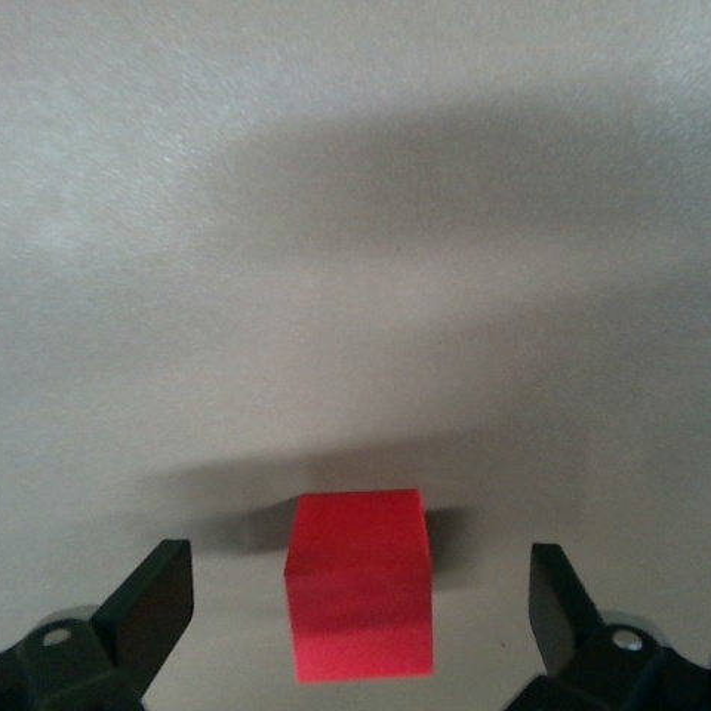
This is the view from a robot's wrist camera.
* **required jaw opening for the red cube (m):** 0.032
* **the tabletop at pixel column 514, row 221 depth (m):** 0.132
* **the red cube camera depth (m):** 0.129
